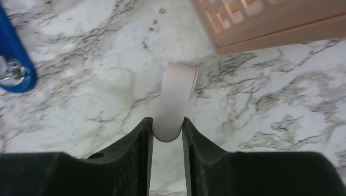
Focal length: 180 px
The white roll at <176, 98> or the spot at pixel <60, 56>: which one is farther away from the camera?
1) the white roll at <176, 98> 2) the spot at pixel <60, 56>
2
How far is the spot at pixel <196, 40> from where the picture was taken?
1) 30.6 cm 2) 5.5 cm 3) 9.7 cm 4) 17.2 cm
4
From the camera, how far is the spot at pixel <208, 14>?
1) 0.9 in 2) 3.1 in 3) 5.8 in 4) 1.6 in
3
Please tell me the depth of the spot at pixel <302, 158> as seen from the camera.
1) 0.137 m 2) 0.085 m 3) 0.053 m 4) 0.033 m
4
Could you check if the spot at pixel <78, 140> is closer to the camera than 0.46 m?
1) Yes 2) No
1
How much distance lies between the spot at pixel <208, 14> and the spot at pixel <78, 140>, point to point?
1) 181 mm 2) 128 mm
1
